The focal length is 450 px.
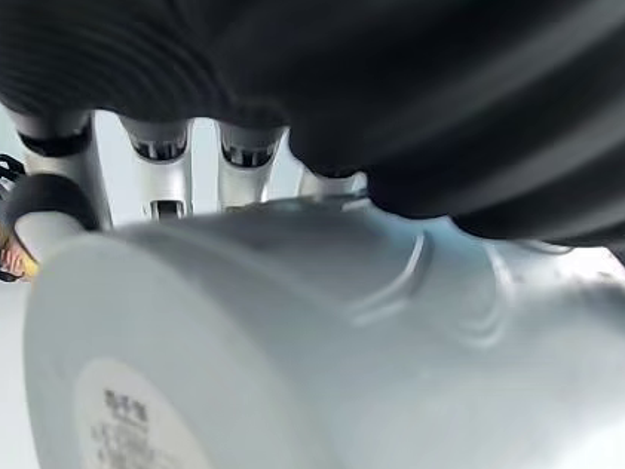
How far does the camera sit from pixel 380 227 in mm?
75

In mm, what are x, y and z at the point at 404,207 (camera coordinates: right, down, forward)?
(14, -4, 70)

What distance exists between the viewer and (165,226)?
65 millimetres

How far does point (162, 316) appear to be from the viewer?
0.194 feet

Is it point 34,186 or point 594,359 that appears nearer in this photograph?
point 594,359

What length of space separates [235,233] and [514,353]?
4.6 cm

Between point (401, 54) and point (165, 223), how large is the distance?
0.038 metres

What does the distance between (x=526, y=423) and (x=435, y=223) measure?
0.035 meters

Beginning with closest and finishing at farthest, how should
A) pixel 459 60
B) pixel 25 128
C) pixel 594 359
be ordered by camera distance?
pixel 459 60 < pixel 594 359 < pixel 25 128

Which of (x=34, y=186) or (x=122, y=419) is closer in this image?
(x=122, y=419)

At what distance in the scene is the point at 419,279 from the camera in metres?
0.069

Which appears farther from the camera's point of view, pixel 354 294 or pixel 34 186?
pixel 34 186

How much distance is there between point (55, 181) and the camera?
0.110m

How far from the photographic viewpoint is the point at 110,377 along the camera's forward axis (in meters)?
0.071

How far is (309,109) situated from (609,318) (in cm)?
6.7

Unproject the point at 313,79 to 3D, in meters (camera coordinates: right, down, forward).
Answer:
(0.000, -0.019, 0.061)

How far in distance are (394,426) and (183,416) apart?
0.030 m

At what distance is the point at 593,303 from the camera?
3.39 inches

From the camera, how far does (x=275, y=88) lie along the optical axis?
0.064 meters

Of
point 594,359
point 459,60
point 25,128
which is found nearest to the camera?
point 459,60

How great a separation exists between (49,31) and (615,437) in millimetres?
105

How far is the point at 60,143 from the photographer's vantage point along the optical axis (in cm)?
10.7

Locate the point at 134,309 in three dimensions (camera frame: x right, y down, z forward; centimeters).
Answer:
(-2.6, 1.1, 6.2)
